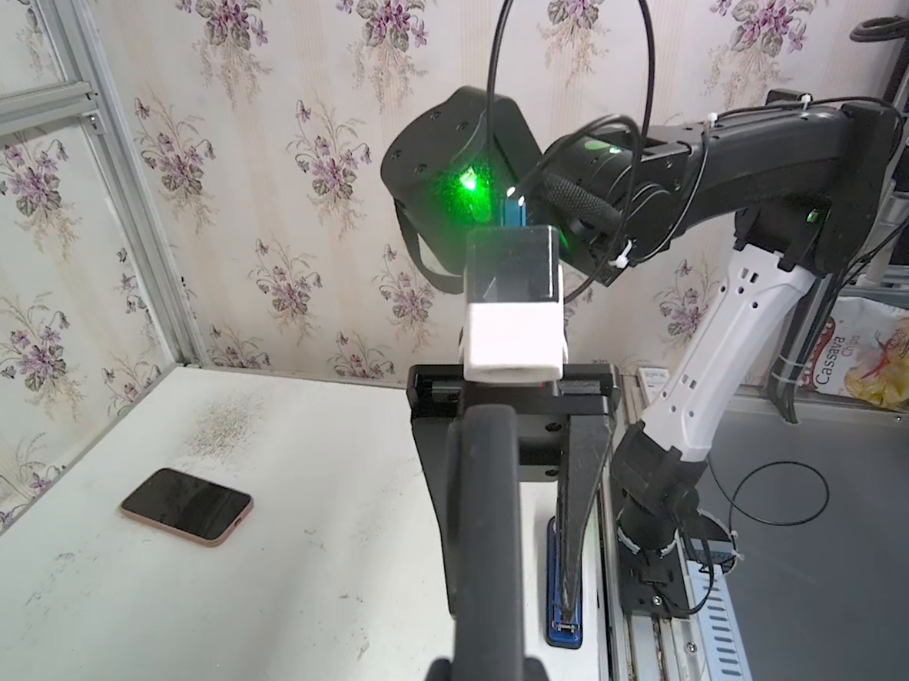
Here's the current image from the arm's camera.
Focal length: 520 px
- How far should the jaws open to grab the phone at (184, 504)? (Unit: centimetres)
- 7.2 cm
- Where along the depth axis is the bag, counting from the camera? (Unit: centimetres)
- 77.5 cm
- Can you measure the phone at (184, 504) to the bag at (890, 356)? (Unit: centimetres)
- 100.9 cm
